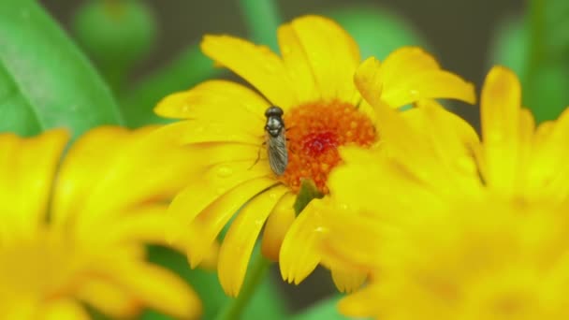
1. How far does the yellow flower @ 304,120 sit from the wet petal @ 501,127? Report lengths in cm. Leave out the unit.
3.7
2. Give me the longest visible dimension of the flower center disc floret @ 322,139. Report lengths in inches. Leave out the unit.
0.5
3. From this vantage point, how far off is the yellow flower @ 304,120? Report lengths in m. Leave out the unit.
0.231
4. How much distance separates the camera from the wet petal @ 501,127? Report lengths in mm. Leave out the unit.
200
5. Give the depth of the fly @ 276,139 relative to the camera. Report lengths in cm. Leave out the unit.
22.1
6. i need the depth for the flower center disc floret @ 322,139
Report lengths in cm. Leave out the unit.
22.5
